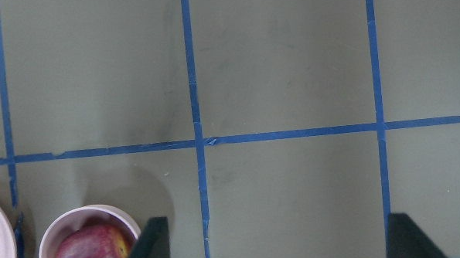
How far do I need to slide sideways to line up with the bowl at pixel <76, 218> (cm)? The left-right offset of the bowl at pixel <76, 218> with respect to the end effector is 22.5 cm to the left.
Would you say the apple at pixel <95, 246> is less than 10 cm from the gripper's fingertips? No.
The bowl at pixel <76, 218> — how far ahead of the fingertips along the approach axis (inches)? Looking down the gripper's axis, the fingertips are behind the bowl at pixel <76, 218> by 10.3 in.
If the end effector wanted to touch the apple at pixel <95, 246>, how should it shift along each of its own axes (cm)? In the end effector's own frame, reaching the apple at pixel <95, 246> takes a move of 18.7 cm to the left, 13.8 cm down and 22.9 cm forward.
